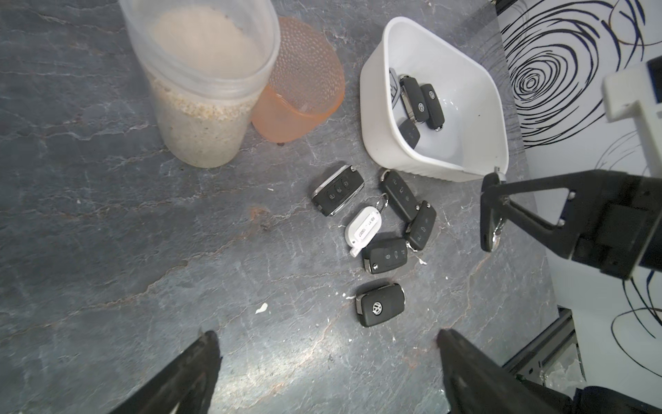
Query: Distance the end effector must still advance to come level with the black car key located at <380, 304>? No need to be exact.
Result: 122 millimeters
Query: Distance the end effector must still advance to come level with the chrome-edged car key located at <419, 229>? No need to be exact.
Result: 198 millimeters
Query: Distance the end effector must still advance to come level with the orange cup located at <304, 71>? No need to be exact.
Result: 181 millimeters
